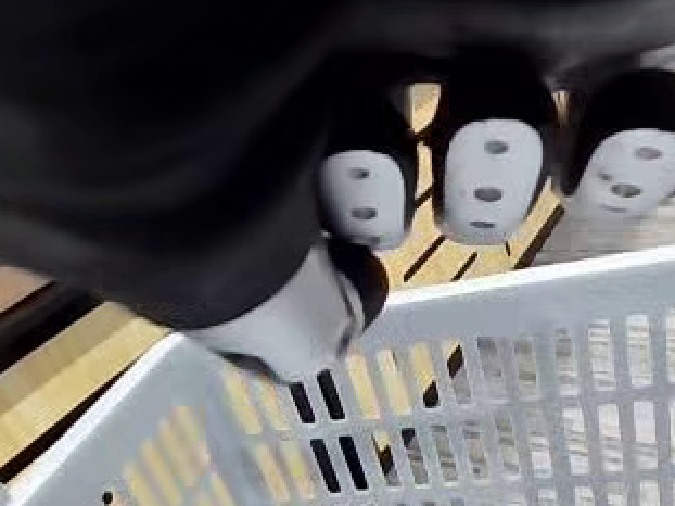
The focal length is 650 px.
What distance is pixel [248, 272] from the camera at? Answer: 7.4cm
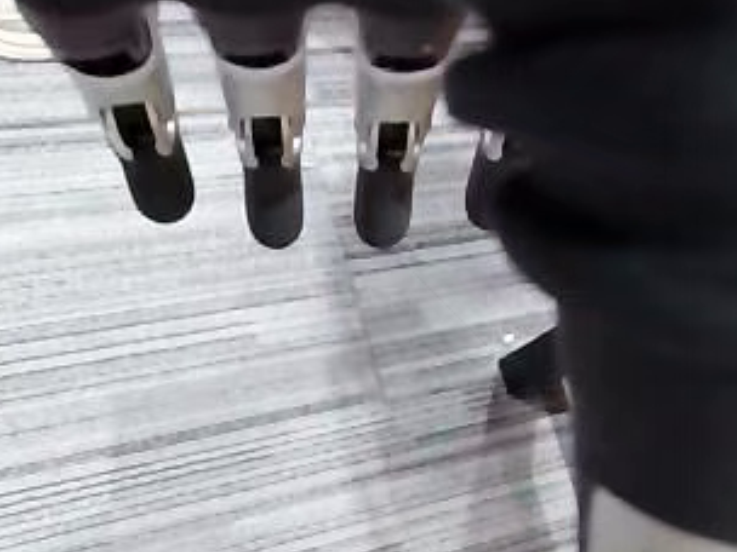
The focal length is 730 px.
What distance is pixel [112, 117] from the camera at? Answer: 15.1cm
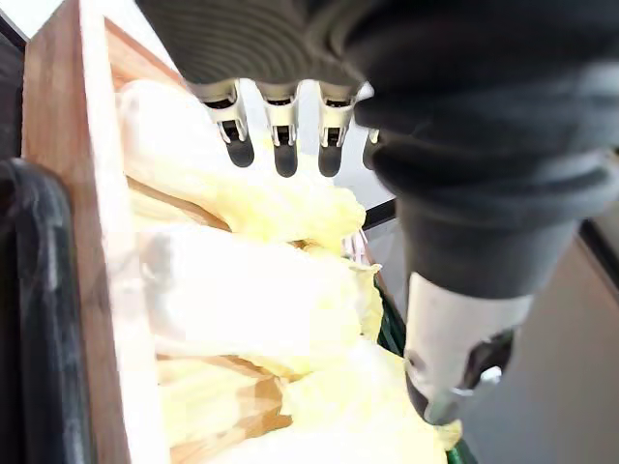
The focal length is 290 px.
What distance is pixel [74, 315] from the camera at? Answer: 11.3cm
